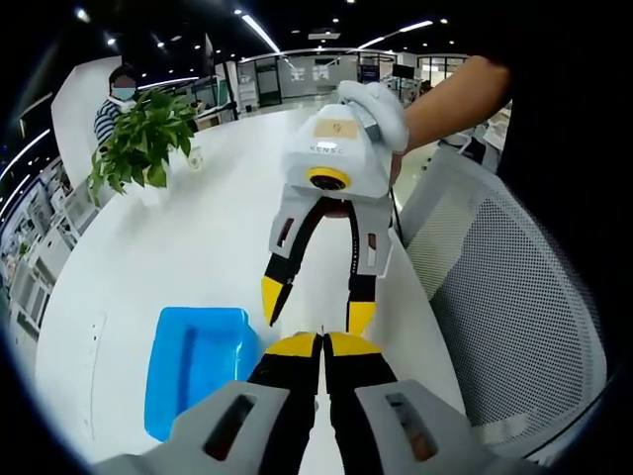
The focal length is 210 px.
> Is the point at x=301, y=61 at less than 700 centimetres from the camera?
yes
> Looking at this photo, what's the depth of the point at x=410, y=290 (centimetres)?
25.8 centimetres
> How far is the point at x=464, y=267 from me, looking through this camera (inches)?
9.6 inches
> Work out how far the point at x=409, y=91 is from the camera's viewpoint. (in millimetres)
3979 millimetres
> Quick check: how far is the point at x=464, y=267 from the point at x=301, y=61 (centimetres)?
628.7 centimetres
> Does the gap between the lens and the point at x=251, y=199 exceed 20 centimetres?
yes
